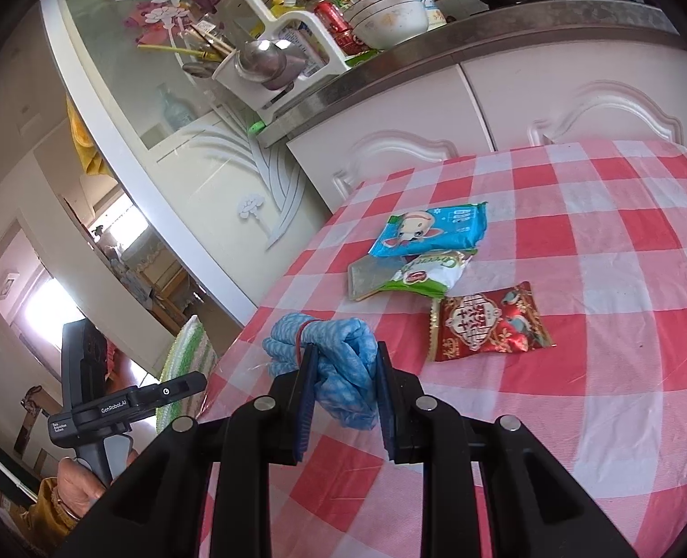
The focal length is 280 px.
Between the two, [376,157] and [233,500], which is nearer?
[233,500]

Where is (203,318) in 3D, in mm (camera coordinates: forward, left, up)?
(2192, 1233, -347)

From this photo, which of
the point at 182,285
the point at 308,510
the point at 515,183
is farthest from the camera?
the point at 182,285

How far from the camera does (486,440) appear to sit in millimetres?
64

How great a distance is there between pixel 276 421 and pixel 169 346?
255.7cm

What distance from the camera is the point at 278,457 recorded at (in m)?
0.06

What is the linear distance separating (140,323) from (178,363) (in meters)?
2.32

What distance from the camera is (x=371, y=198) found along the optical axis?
17.22 inches

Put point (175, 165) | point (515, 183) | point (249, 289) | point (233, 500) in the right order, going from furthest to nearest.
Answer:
point (249, 289) > point (175, 165) > point (515, 183) > point (233, 500)

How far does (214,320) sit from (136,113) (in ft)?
6.14

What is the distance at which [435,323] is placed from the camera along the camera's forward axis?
181mm

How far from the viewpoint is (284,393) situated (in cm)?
8.6

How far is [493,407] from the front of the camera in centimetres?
12.9

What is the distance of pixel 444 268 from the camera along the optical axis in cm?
19.8

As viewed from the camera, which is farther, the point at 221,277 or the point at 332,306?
the point at 221,277

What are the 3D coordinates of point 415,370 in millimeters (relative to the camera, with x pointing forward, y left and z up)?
(179, -49, -63)

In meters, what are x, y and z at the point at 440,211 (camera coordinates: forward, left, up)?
(0.266, -0.100, 0.069)

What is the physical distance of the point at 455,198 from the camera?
30.4 centimetres

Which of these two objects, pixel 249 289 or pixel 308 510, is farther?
pixel 249 289

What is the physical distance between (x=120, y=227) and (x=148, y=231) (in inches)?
107.07

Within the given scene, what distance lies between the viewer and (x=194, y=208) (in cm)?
50.4

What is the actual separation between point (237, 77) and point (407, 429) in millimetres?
552

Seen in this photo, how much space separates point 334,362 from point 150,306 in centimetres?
255.3
